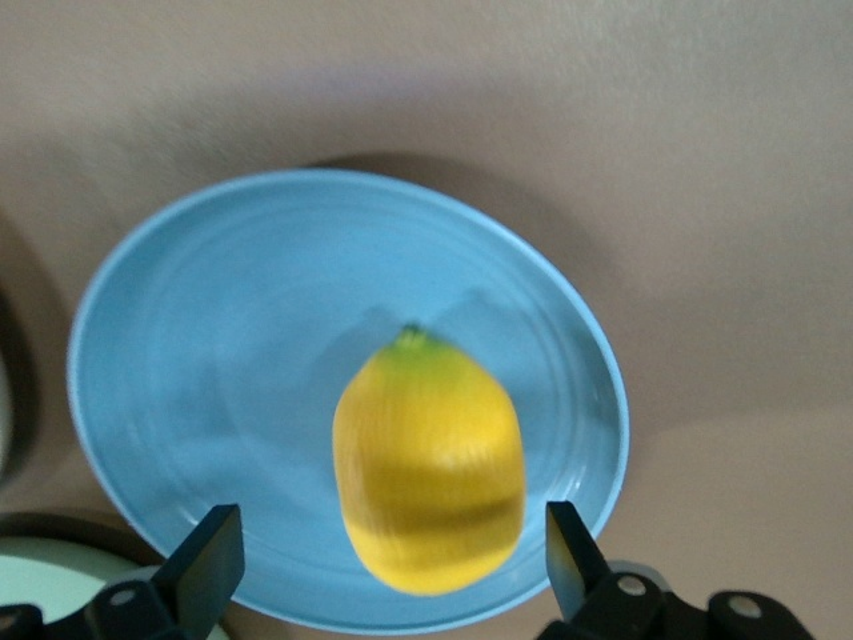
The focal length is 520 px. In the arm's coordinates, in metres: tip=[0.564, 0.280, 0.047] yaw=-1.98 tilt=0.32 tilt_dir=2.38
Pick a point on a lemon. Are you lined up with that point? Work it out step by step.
Lemon: at (427, 460)
Spot straight below the gripper: (395, 509)
Offset right in the image ≈ 0.012 m
Offset up in the image ≈ 0.033 m
Image right, in the arm's axes = (cos(yaw), sin(yaw)) = (cos(-1.98), sin(-1.98)) = (-0.398, -0.917)
Image up, in the arm's axes = (-sin(yaw), cos(yaw)) = (0.917, -0.398)
Move = offset right * image right + offset up * image up = 0.012 * (-0.398, -0.917) + 0.033 * (0.917, -0.398) = (0.025, -0.024) m
New position = tip + move = (0.564, 0.280) + (0.025, -0.024) = (0.589, 0.256) m
Length of the move = sqrt(0.025^2 + (-0.024)^2) = 0.035 m
Lined up (within 0.02 m)? 0.035 >= 0.02, so no
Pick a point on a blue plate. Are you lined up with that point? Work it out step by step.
Blue plate: at (228, 348)
Spot straight below the gripper: (395, 509)
Offset right in the image ≈ -0.071 m
Offset up in the image ≈ 0.031 m
Image right, in the arm's axes = (cos(yaw), sin(yaw)) = (cos(-1.98), sin(-1.98)) = (-0.398, -0.917)
Image up, in the arm's axes = (-sin(yaw), cos(yaw)) = (0.917, -0.398)
Move = offset right * image right + offset up * image up = -0.071 * (-0.398, -0.917) + 0.031 * (0.917, -0.398) = (0.057, 0.053) m
New position = tip + move = (0.564, 0.280) + (0.057, 0.053) = (0.621, 0.333) m
Length of the move = sqrt(0.057^2 + 0.053^2) = 0.078 m
Lined up (within 0.02 m)? 0.078 >= 0.02, so no
